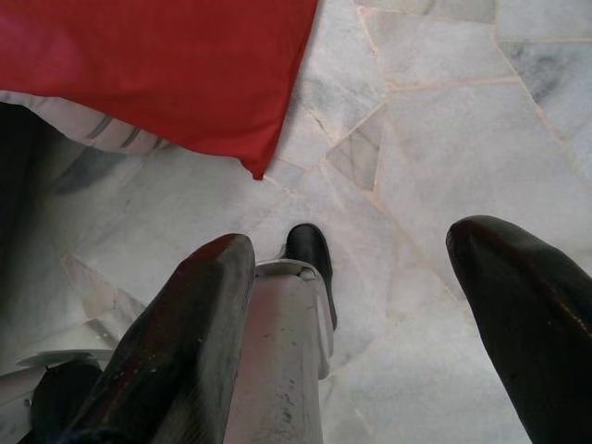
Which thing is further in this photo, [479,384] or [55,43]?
[479,384]

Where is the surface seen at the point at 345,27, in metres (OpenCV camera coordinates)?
(0.082, -0.319, 0.612)

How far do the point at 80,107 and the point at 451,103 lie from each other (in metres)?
0.56

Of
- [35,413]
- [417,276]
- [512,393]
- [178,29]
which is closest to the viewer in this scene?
[512,393]

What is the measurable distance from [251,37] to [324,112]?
187 millimetres

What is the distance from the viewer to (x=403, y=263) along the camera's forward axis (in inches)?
24.74

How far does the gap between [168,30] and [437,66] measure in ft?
1.41

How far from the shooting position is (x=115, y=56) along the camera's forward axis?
38.3 centimetres

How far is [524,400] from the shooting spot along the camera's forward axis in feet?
0.24

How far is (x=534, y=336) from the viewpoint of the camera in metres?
0.07

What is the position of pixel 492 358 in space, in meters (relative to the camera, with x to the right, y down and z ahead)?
(0.046, 0.033, 0.085)

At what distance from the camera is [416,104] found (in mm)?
616

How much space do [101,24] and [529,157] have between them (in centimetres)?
63.9

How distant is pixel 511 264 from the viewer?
0.07 metres

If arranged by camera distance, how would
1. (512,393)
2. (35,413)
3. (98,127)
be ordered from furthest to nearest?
(98,127), (35,413), (512,393)

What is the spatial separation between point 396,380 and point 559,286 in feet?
2.16

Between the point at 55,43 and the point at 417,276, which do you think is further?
the point at 417,276

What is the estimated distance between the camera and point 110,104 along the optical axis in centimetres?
44.2

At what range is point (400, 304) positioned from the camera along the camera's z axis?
632 mm

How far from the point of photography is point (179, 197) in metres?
0.67

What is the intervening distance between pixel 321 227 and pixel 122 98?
362 millimetres

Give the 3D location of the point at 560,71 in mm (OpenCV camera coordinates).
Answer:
(430, -238, 594)

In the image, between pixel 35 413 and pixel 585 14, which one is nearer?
pixel 35 413
